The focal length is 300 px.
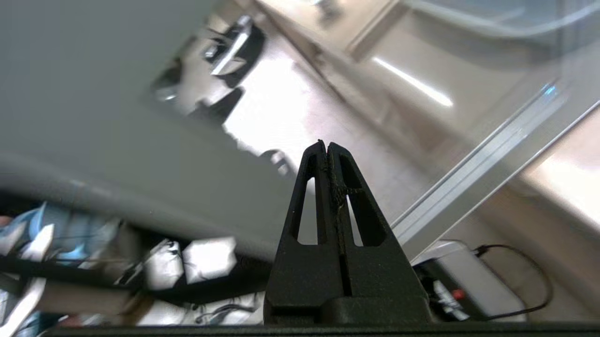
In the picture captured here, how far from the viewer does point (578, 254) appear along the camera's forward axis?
692 millimetres

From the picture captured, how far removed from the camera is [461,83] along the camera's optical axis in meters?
0.497

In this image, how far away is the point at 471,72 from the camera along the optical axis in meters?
0.492

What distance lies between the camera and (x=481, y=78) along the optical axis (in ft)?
1.567

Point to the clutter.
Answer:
(94, 261)

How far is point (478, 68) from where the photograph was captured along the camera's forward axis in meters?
0.486

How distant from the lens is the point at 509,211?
2.650 ft

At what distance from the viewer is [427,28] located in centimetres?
58.5

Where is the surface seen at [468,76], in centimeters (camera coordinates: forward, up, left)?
(49.3, 15.1, -26.9)

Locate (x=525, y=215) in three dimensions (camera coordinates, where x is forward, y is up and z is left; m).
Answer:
(0.782, -0.117, -0.575)

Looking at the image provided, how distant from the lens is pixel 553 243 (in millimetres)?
727
